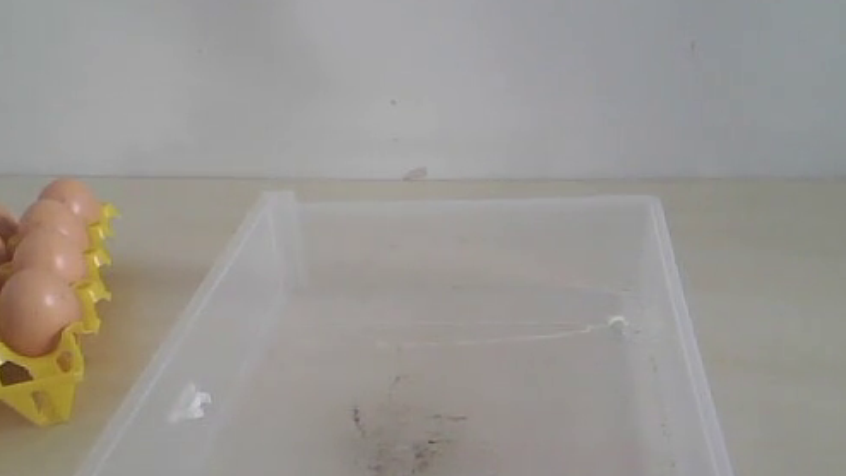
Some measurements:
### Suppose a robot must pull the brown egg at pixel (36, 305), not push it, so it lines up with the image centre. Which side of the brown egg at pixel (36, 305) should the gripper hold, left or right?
right

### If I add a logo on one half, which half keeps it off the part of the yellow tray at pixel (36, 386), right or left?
right

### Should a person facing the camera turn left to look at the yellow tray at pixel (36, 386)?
no

